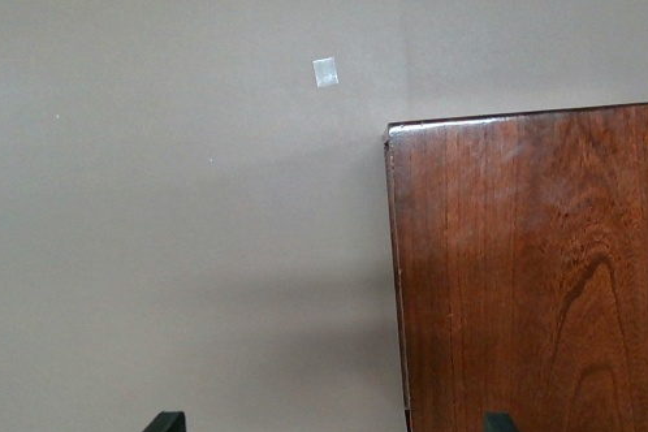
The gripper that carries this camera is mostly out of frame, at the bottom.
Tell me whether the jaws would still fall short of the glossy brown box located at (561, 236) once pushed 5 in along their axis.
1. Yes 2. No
1. Yes
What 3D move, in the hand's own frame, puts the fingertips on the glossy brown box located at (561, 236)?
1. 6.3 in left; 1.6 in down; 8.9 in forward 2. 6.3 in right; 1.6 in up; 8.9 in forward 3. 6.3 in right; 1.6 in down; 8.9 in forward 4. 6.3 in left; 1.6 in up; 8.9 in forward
2. 6.3 in right; 1.6 in up; 8.9 in forward
